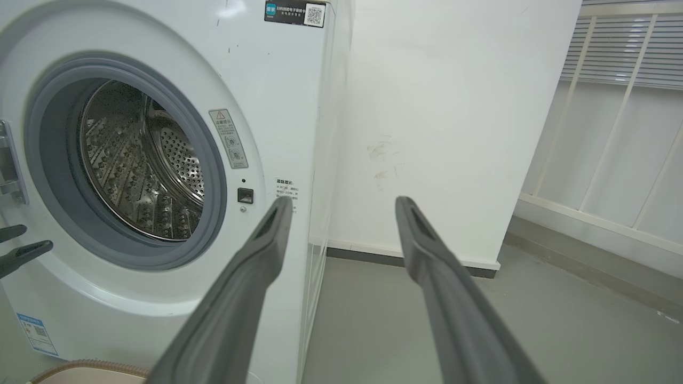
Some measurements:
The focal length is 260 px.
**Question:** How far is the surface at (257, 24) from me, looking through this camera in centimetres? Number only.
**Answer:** 29.3

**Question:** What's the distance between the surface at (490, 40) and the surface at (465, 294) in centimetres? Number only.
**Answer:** 101.7

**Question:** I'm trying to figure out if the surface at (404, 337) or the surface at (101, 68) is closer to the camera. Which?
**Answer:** surface at (101, 68)

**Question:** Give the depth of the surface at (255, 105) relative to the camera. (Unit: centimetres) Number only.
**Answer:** 32.1

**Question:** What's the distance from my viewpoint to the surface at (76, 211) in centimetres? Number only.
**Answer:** 45.0

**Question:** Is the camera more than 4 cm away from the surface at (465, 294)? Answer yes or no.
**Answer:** yes

